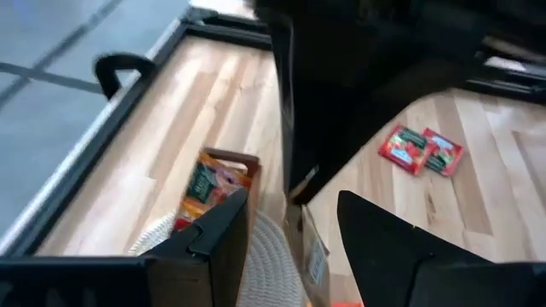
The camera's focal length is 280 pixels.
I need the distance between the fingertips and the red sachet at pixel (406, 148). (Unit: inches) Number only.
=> 14.9
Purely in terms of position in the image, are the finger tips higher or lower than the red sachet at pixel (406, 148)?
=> lower
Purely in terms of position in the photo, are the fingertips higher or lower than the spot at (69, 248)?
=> higher
